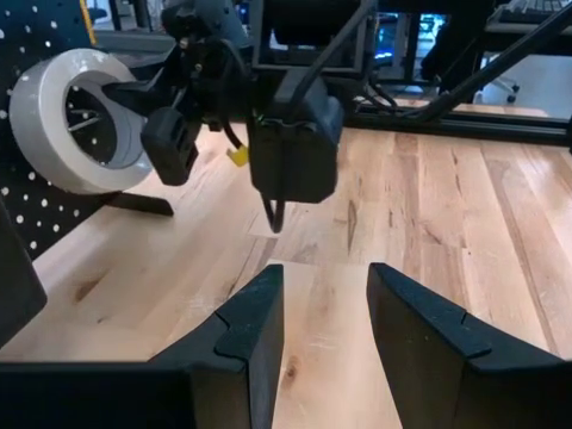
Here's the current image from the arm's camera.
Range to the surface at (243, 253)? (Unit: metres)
~0.361 metres.

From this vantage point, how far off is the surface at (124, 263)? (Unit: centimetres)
~35.0 centimetres.

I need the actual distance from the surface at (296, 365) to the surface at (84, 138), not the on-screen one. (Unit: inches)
~10.1 inches.

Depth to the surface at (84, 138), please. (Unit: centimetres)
~33.2 centimetres.

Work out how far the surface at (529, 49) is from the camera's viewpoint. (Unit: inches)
~19.6 inches.

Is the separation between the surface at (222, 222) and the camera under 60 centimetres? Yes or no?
Yes.

